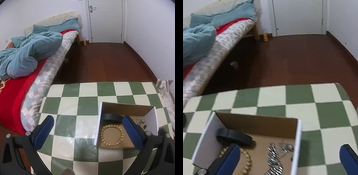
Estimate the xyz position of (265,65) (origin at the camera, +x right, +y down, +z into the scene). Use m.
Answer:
(-0.063, -0.249, 1.407)

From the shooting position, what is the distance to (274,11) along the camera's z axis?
1.847 m

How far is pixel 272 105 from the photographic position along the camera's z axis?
331 millimetres

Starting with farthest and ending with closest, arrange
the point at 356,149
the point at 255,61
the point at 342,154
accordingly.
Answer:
1. the point at 255,61
2. the point at 356,149
3. the point at 342,154

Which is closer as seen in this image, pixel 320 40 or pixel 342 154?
pixel 342 154

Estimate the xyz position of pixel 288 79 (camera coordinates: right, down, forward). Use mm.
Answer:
(162, -78, 1146)

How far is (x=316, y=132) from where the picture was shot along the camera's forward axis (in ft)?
0.812

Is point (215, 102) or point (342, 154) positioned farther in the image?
point (215, 102)

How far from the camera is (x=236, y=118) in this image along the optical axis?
0.793ft

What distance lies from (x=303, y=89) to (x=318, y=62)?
1077mm

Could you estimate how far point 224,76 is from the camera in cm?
140.8

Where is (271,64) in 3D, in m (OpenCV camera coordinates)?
(0.007, -0.253, 1.396)

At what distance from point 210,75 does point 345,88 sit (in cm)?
101.3

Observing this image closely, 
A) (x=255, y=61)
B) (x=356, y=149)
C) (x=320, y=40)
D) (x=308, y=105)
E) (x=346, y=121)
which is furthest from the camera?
(x=320, y=40)

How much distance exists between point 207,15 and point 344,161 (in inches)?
98.09

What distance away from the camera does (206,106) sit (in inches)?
14.99

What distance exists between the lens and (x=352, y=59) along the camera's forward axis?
1.212m

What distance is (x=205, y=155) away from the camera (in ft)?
0.662

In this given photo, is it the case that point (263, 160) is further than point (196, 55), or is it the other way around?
point (196, 55)

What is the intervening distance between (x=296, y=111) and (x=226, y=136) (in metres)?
0.171

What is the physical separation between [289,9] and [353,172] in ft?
7.263

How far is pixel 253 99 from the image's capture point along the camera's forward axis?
362 mm

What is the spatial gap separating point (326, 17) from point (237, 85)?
1810mm
